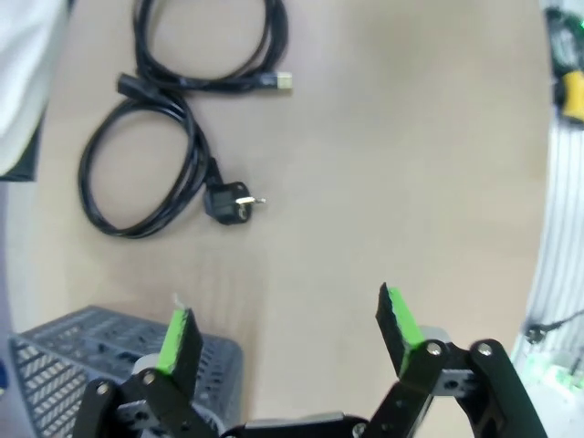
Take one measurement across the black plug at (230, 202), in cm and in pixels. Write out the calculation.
True span ≈ 5.2 cm
Edge pixels: (205, 182), (249, 217)
Span in the image = √((249 − 205)² + (217 − 182)²) = 56 px
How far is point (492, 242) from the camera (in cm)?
29.8
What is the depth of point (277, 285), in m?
0.31
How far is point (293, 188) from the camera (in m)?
0.30
